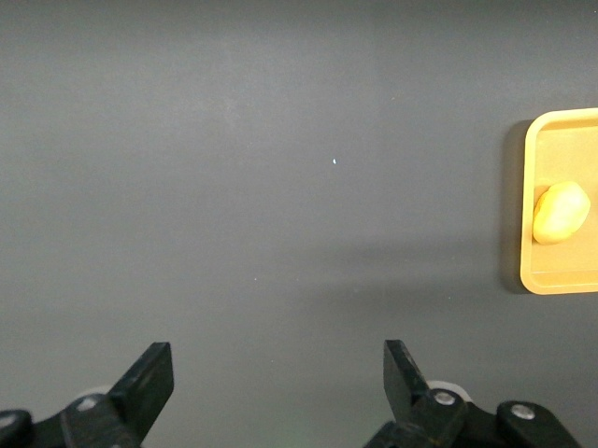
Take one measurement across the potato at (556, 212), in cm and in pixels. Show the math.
Real span ≈ 6.7 cm
Edge pixels: (540, 196), (576, 231)
Span in pixels = sqrt((576 - 540)^2 + (231 - 196)^2) = 50 px
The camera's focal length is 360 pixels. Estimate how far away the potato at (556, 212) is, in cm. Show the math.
Depth = focal length * real span / span in pixels = 360 * 6.7 / 50 = 48.2 cm
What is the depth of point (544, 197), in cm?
51.4
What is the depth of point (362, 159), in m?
0.53
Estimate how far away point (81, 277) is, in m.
0.58
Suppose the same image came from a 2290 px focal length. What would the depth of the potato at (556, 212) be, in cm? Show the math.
Depth = focal length * real span / span in pixels = 2290 * 6.7 / 50 = 306.9 cm
